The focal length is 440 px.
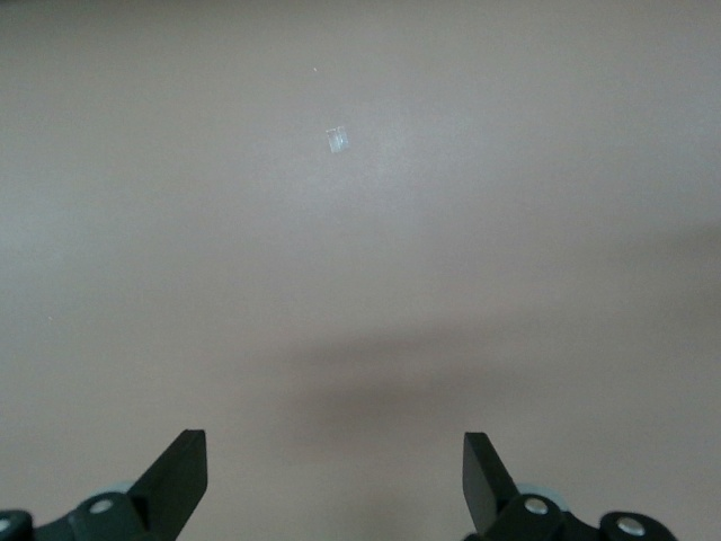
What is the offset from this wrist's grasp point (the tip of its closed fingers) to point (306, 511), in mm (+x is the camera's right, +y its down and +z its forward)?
(-71, 275, 457)

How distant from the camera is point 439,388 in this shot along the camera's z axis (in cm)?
59.0

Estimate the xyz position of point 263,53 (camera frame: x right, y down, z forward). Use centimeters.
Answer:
(-12.8, -28.1, 54.9)

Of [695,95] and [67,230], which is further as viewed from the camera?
[67,230]

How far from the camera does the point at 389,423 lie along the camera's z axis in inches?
23.58

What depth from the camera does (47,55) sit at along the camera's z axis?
0.565 meters

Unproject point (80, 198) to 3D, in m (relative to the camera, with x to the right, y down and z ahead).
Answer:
(-0.384, -0.104, 0.586)

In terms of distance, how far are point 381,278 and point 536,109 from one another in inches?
11.31

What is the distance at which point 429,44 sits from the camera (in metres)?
0.536

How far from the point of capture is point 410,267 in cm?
57.3

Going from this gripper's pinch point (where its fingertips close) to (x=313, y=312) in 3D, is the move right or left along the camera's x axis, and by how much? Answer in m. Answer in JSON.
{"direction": "left", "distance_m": 0.057}

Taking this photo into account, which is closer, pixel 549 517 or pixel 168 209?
pixel 549 517

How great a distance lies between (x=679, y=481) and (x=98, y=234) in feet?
2.808

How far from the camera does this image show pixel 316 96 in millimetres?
551

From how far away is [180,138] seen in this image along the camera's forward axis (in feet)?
1.864

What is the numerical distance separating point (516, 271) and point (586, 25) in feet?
1.010

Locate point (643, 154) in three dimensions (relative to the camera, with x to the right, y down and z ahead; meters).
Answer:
(0.348, -0.150, 0.539)

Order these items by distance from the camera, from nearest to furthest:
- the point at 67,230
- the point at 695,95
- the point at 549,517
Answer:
the point at 549,517 < the point at 695,95 < the point at 67,230

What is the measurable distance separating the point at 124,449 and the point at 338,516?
0.325m

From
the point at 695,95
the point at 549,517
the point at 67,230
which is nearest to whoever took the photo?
the point at 549,517

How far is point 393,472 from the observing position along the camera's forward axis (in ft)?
1.989

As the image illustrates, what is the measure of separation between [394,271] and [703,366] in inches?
16.64

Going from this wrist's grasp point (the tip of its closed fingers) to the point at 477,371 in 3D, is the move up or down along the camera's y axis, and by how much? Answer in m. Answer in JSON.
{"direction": "down", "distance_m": 0.066}

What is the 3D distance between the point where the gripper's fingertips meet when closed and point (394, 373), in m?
0.436

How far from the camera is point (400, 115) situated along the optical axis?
0.549 metres

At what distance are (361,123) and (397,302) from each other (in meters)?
0.235

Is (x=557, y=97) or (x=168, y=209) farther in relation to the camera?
(x=168, y=209)
